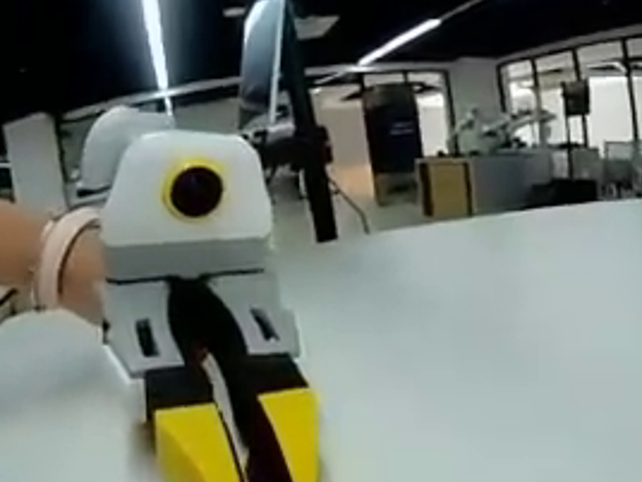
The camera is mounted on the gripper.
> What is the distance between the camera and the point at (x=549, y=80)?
5926 mm
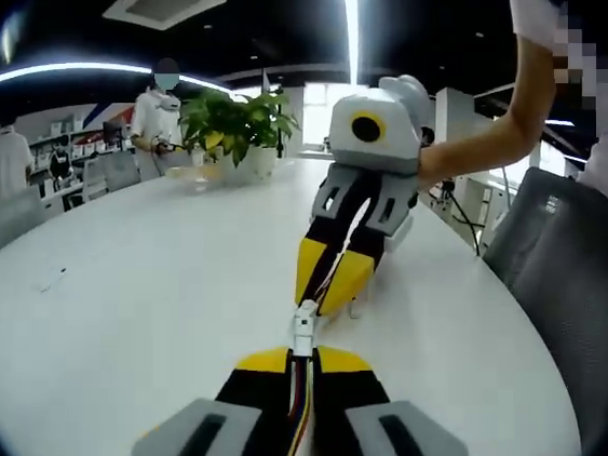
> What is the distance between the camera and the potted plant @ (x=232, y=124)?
578 mm
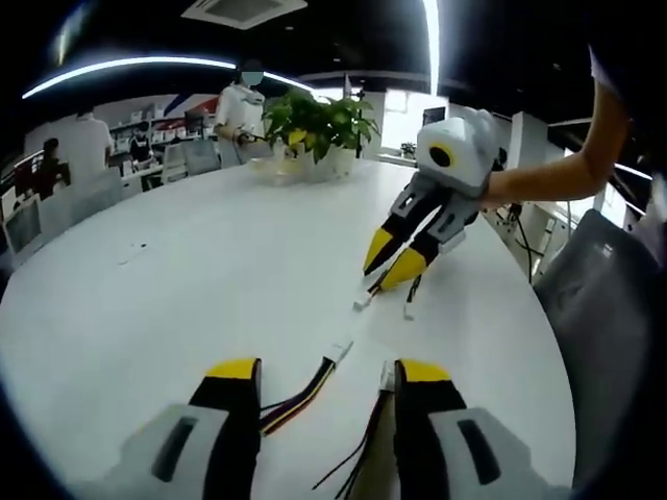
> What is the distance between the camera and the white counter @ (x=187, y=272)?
218 mm
